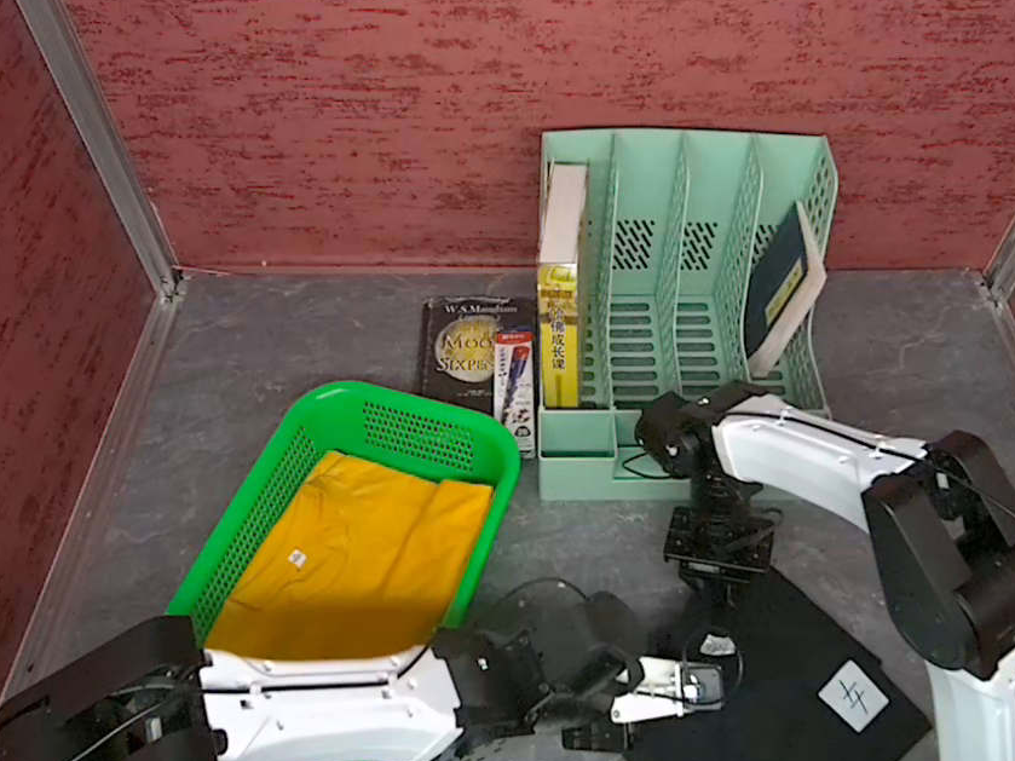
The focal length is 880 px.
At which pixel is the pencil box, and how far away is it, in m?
(514, 353), 1.093 m
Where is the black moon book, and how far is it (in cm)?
(459, 330), 114.0 cm
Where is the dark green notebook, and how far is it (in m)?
(786, 276), 1.027 m
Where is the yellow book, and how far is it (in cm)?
(559, 260), 86.4 cm
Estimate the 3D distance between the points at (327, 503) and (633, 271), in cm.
50.1
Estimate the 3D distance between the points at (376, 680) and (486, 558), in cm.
31.8
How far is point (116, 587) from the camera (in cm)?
94.1
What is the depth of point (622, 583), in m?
0.94
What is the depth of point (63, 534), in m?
1.02
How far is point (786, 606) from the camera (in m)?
0.91
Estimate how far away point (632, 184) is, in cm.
105.7
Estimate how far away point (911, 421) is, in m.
1.09
